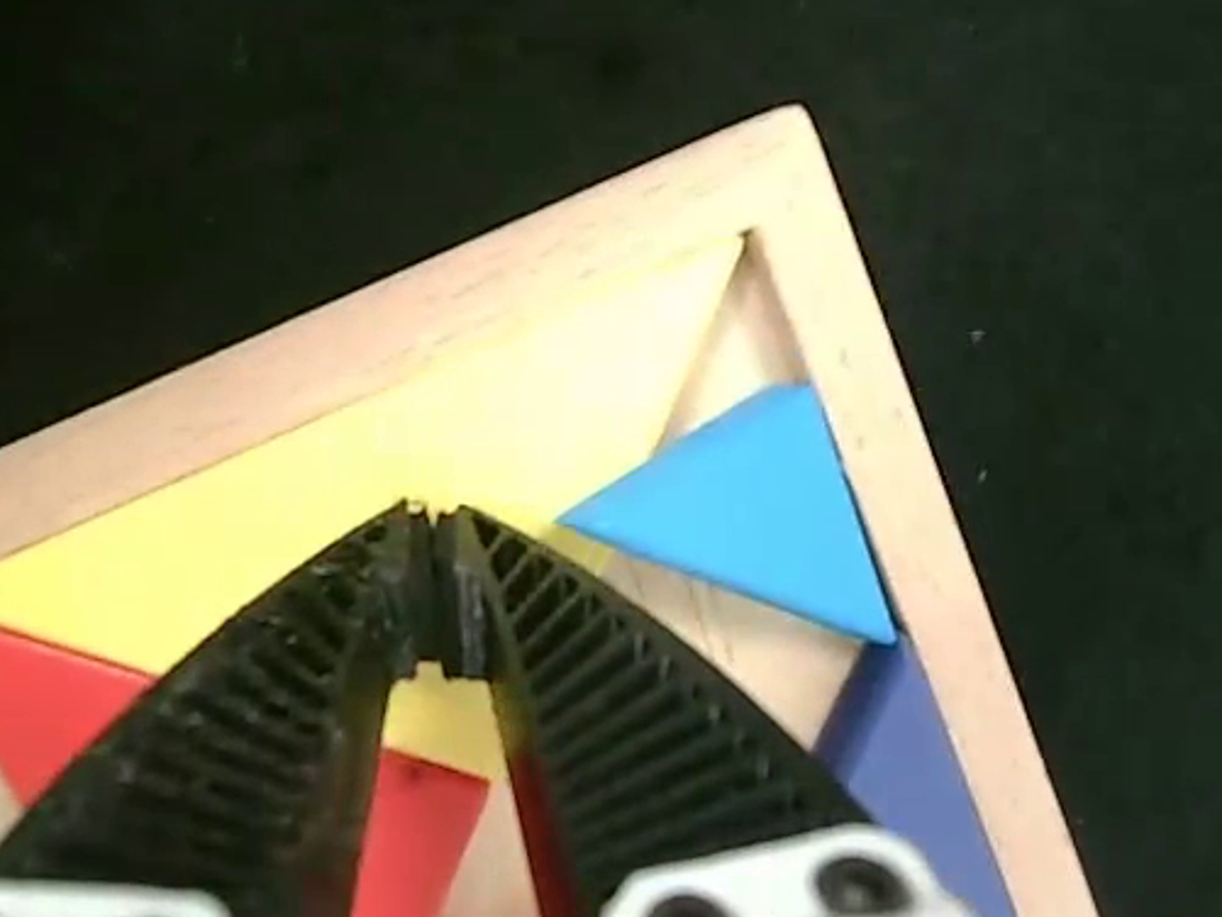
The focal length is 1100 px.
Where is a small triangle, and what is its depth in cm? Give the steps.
Position in the image: (740, 506)
Opposite edges: (725, 586), (799, 387)
Apparent size = √((799 − 725)² + (586 − 387)²) = 212 px
Physical size ≈ 2.4 cm
Depth = focal length × physical size / apparent size = 1100 × 2.4 / 212 = 12.5 cm
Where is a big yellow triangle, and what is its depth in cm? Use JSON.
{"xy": [532, 418], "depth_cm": 12.6}
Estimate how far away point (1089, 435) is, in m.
0.138
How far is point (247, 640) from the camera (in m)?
0.102
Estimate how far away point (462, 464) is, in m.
0.126
